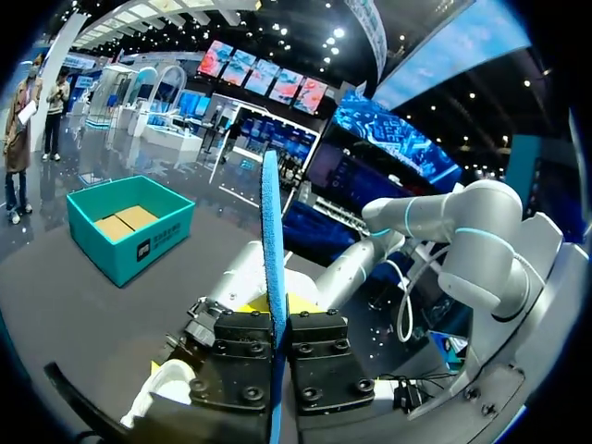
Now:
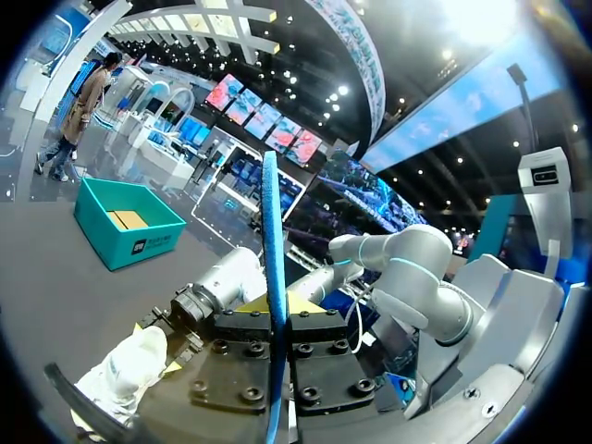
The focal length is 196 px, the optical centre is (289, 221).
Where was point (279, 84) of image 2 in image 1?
[271, 38]
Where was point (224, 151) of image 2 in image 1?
[229, 114]
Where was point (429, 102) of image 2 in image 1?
[432, 37]
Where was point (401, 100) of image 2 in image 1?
[402, 37]
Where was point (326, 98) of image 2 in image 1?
[322, 43]
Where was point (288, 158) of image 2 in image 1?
[296, 108]
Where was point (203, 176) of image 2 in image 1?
[214, 143]
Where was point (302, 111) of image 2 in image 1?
[301, 60]
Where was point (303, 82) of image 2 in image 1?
[295, 32]
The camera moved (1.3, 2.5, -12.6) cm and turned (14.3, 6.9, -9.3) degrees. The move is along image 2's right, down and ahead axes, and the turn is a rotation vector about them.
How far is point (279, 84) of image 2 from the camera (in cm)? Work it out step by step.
In image 1: (271, 38)
Lens distortion: too large to triangulate
Estimated depth ~ 543.4 cm
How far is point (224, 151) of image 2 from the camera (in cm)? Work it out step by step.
In image 1: (229, 114)
Lens distortion: too large to triangulate
Estimated depth ~ 628.8 cm
